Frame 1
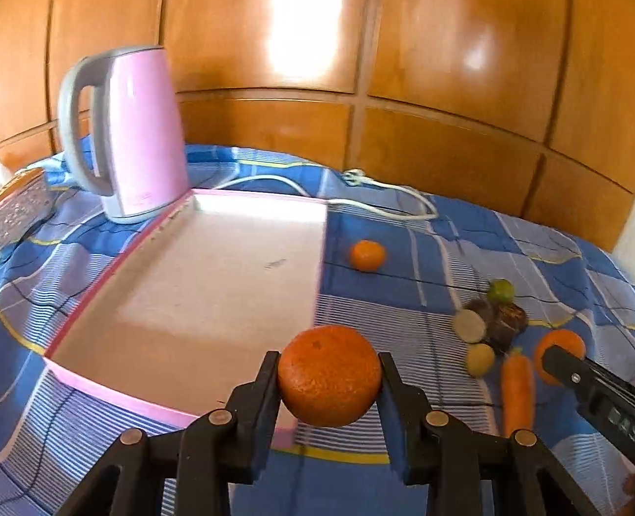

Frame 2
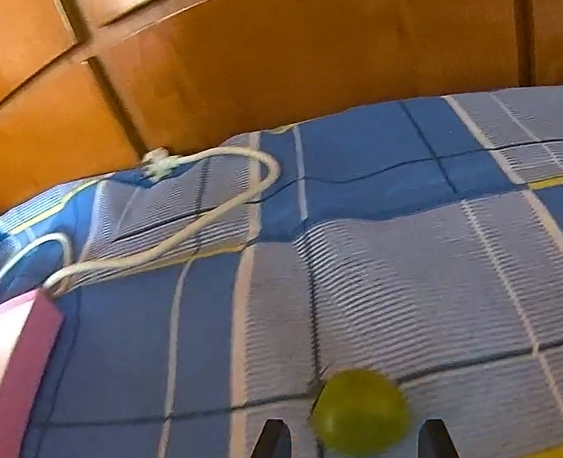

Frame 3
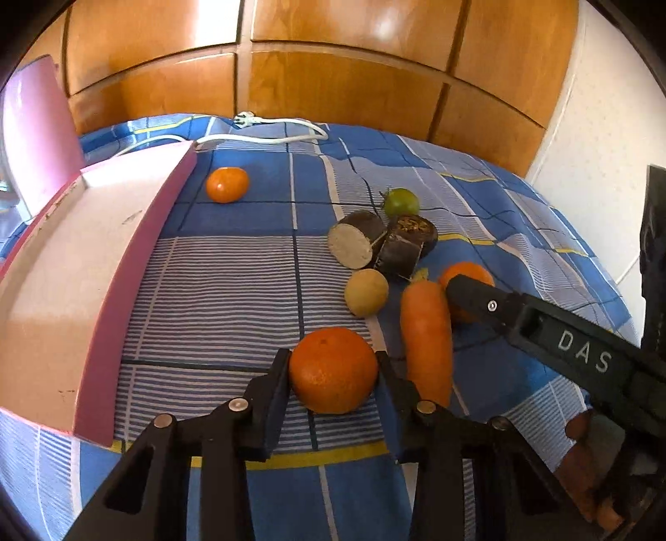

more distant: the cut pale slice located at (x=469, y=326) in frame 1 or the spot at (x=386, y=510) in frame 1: the cut pale slice located at (x=469, y=326) in frame 1
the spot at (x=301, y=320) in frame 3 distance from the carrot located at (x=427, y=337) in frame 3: 67 mm
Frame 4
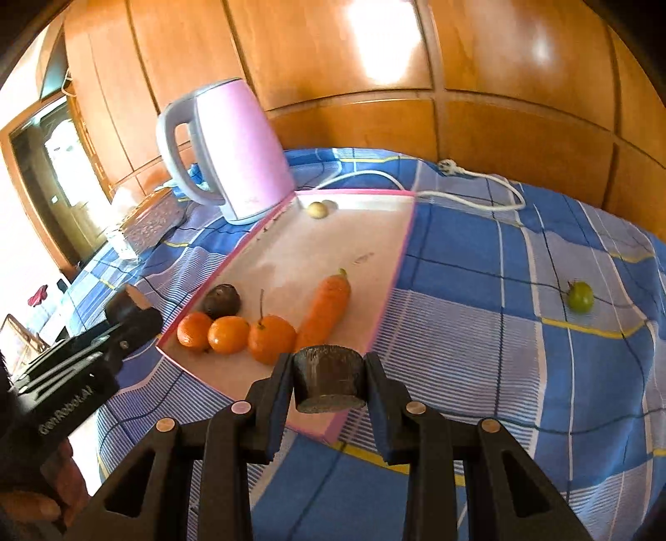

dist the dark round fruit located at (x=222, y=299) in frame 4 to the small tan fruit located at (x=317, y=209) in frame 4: 181 mm
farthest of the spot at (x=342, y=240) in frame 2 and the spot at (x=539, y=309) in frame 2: the spot at (x=342, y=240) in frame 2
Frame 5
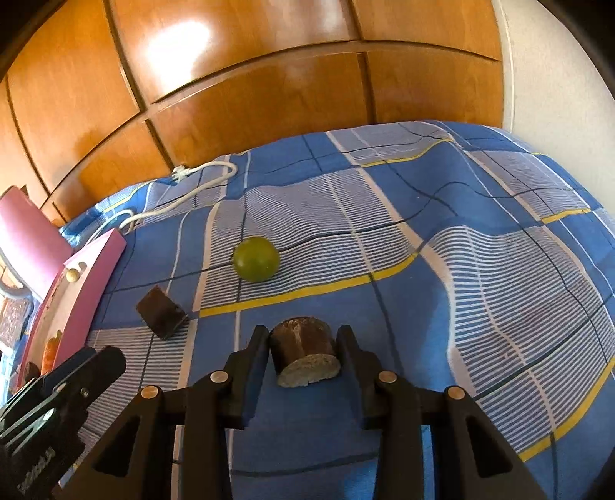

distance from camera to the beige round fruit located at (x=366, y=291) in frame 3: 139 mm
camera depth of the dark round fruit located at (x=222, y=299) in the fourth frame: 241 mm
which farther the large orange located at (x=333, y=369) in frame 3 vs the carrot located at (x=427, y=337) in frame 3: the carrot
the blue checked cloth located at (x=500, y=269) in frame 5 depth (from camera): 123 mm
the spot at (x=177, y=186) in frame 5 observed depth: 328 mm
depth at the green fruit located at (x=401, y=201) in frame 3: 206 mm
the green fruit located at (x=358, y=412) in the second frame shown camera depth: 123 mm
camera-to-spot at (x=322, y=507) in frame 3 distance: 78 mm
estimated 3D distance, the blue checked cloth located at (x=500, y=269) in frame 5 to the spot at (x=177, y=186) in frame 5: 418 mm
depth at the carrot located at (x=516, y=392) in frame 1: 172 mm
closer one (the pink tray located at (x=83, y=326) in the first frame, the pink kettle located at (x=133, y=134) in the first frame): the pink tray
